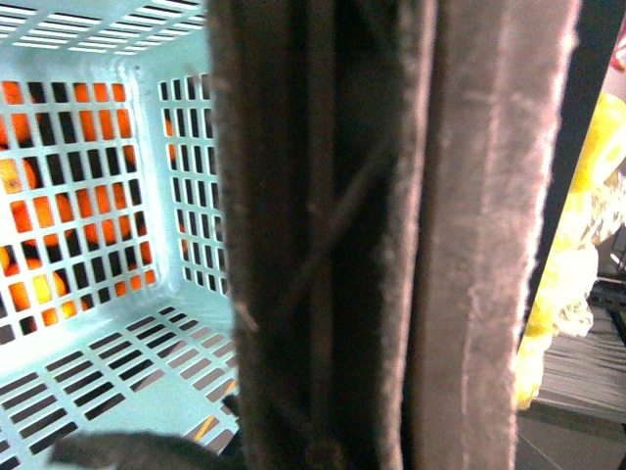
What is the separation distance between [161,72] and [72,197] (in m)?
0.117

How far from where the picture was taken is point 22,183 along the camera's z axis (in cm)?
26.5

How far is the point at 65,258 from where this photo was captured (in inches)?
11.66

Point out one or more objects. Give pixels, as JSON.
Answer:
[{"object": "brown handle", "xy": [469, 195]}]

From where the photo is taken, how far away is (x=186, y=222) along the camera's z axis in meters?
0.346

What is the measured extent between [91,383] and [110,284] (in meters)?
0.084

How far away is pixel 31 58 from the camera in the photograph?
10.07 inches

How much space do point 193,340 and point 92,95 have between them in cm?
20.4

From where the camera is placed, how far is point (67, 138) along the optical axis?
283mm

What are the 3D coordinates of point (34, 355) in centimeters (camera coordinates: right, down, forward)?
(-20.9, 8.7, 29.0)

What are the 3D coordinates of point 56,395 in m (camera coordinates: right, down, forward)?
(-0.177, 0.107, 0.267)

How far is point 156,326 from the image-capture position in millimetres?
336

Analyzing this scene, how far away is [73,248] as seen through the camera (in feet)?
0.986

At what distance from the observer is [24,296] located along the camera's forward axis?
27.9 centimetres

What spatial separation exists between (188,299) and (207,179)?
119 millimetres
